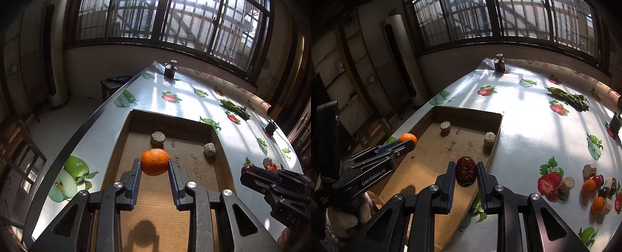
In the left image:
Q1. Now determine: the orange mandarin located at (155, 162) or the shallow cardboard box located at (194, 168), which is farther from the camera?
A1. shallow cardboard box

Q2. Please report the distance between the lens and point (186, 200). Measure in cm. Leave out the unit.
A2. 6.9

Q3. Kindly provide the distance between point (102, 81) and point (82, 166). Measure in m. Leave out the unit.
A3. 1.133

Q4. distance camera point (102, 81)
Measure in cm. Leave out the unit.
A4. 106.3

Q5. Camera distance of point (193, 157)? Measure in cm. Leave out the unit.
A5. 23.6

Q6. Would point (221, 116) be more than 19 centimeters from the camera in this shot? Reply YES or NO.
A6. YES

